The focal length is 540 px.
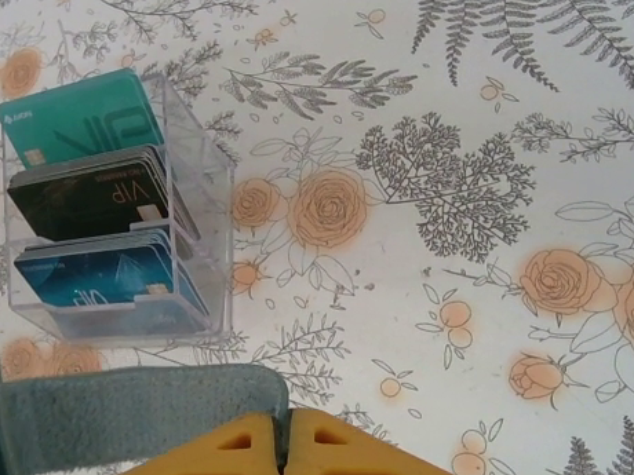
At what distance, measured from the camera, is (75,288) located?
263 millimetres

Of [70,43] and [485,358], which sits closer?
[485,358]

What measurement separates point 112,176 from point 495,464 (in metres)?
0.203

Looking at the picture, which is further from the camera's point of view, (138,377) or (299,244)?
(299,244)

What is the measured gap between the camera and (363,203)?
262mm

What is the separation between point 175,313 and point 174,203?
5.1cm

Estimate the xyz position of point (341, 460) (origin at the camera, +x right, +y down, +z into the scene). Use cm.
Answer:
(0.3, 3.0, 7.3)

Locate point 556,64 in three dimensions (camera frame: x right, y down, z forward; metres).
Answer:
(0.105, -0.076, 0.246)

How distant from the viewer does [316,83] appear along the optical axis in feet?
0.939

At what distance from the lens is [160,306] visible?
242mm

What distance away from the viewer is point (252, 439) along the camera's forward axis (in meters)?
0.079

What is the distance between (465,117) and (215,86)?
14.1 cm

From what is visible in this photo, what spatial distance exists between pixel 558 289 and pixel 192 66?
0.231 metres

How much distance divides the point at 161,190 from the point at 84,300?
74 mm

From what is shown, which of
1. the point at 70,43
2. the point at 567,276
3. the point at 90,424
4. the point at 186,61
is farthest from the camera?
the point at 70,43

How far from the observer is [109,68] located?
13.50 inches

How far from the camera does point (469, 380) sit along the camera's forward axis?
228 mm

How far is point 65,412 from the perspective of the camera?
86 mm

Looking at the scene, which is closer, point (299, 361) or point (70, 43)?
point (299, 361)

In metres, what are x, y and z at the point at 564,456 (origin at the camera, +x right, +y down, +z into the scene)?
(0.094, 0.083, 0.210)

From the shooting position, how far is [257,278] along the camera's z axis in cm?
27.2

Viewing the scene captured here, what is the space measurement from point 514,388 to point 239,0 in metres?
0.255

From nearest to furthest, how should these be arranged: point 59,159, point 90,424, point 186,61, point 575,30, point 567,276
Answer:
point 90,424
point 567,276
point 575,30
point 59,159
point 186,61
